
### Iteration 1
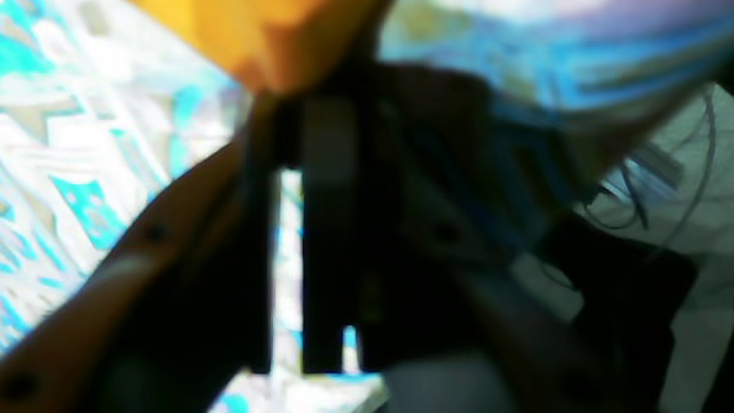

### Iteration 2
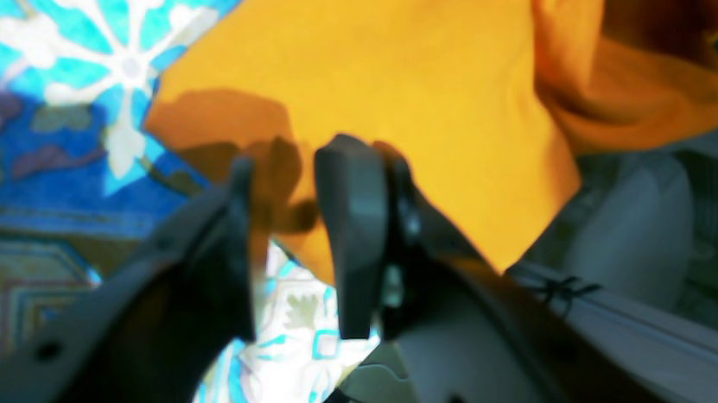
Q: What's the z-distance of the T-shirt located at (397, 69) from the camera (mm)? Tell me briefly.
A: Close to 164 mm.
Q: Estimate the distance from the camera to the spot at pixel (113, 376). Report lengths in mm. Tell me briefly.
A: Estimated at 60 mm.
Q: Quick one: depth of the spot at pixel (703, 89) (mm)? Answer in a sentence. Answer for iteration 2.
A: The camera is 232 mm from the spot at pixel (703, 89).
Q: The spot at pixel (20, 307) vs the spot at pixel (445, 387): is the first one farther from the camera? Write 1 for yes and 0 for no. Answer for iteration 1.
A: 1
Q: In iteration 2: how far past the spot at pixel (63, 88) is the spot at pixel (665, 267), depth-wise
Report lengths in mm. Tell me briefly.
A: 1046 mm farther.
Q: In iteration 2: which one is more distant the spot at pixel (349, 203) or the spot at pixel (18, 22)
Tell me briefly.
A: the spot at pixel (18, 22)
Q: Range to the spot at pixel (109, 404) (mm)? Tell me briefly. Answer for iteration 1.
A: Somewhere near 65 mm.
